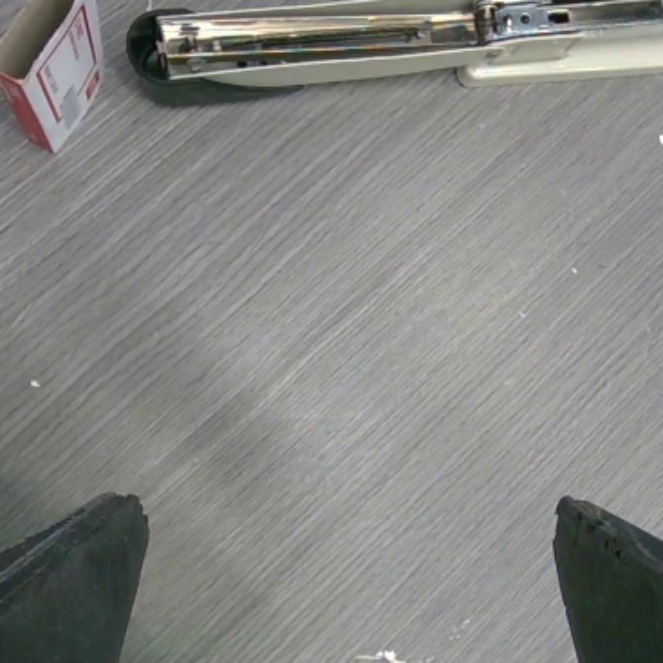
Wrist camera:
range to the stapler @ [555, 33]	0.295m
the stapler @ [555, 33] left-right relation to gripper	Right
